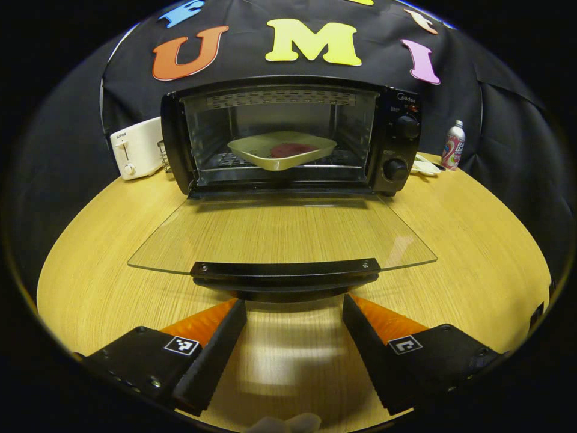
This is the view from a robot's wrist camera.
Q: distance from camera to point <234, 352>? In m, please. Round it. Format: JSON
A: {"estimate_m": 0.10}
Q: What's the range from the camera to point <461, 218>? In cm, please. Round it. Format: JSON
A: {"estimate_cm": 22}
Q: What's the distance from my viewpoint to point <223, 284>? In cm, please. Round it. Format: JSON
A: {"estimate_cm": 12}
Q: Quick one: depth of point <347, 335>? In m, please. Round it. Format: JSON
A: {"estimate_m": 0.11}
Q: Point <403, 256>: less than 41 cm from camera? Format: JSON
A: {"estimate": true}
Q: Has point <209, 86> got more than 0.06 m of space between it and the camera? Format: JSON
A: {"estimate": true}
